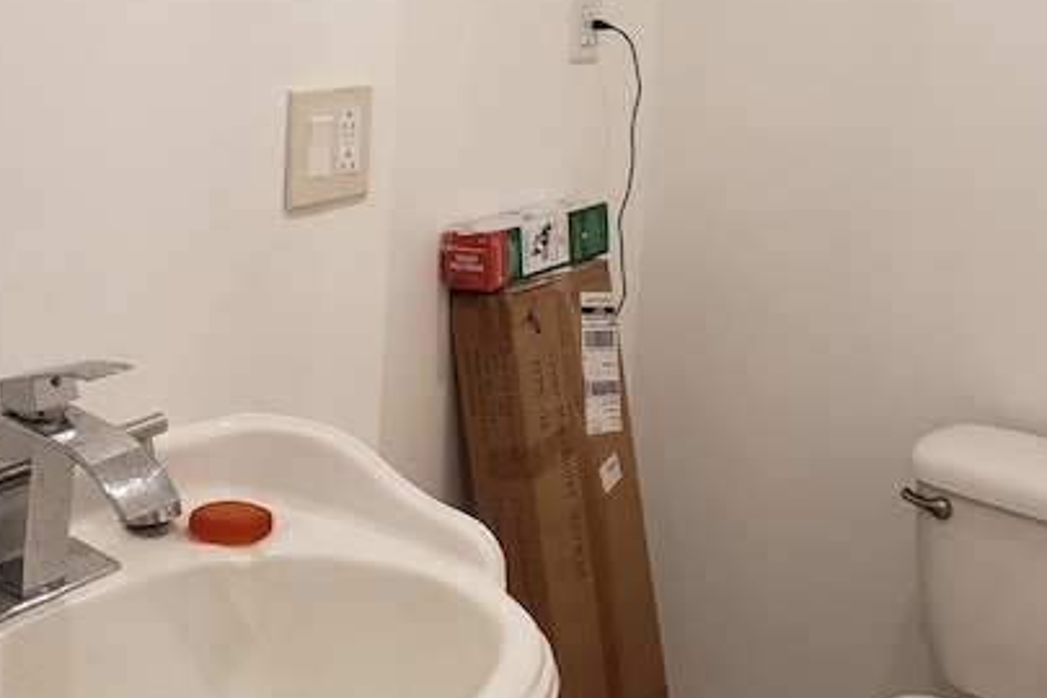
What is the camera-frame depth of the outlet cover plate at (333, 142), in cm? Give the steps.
Edges: (329, 88), (326, 209)
True size across the line of sight: about 12.6 cm
Apparent size = sqrt((329 - 326)^2 + (209 - 88)^2) = 121 px
Focal length: about 1510 px
Depth = focal length * true size / apparent size = 1510 * 12.6 / 121 = 157.2 cm
